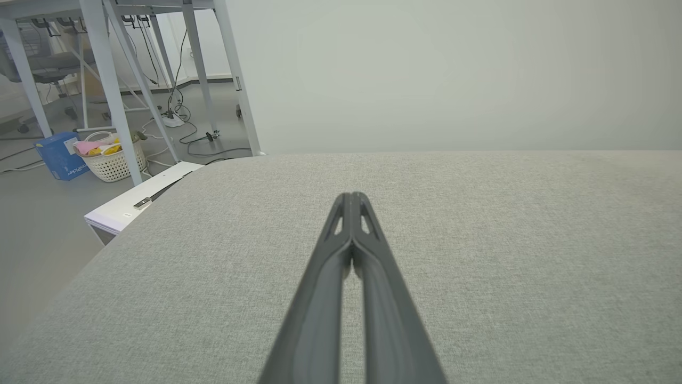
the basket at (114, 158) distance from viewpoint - 1166 mm
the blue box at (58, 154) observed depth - 1209 mm
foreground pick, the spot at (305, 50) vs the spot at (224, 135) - the spot at (305, 50)
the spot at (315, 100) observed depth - 669 mm
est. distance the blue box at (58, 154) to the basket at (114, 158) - 350 mm
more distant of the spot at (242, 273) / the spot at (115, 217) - the spot at (115, 217)
